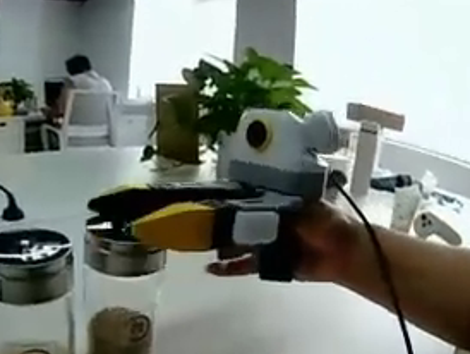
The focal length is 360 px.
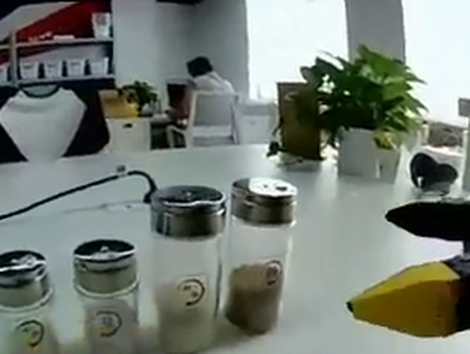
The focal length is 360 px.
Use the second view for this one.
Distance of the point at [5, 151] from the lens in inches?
41.2 inches
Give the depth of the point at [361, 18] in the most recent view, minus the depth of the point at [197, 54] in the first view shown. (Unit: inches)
-28.2 inches
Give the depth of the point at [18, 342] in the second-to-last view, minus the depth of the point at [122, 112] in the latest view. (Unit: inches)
-112.7 inches
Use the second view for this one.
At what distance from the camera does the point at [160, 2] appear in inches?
202.3 inches
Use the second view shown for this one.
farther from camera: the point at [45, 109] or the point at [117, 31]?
the point at [117, 31]
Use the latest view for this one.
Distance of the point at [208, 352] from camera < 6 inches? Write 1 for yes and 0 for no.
0
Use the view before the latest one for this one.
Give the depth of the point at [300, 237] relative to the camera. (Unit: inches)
11.6 inches
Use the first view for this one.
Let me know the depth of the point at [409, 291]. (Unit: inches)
9.9 inches
